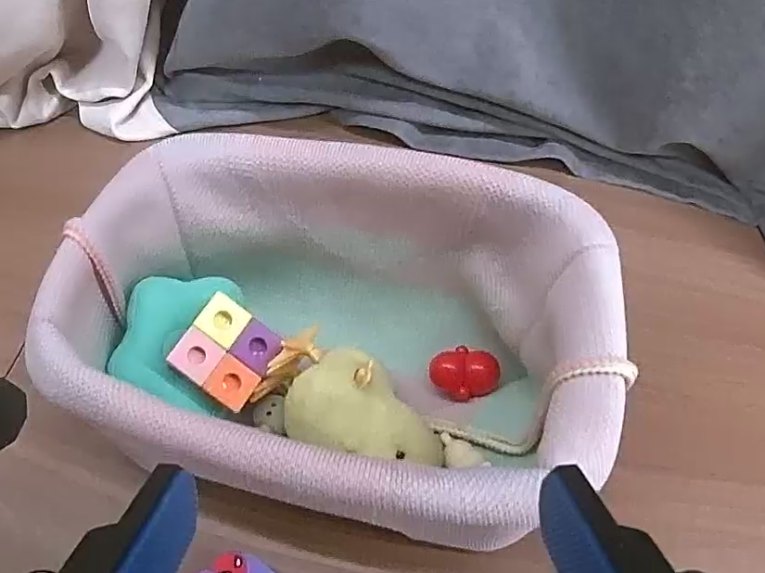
How wide does the hand have to open to take the red toy at (465,374)?
My estimate is 3.3cm.
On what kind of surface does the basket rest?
A brown wooden surface
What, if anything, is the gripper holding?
The gripper is not holding anything.
The thing at (211,354) is how far from the camera?
23.8cm or so.
Say the depth of the yellow-green plush at (351,409).
22.3cm.
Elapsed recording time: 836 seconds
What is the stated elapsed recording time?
836 seconds
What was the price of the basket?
The photo cannot tell.
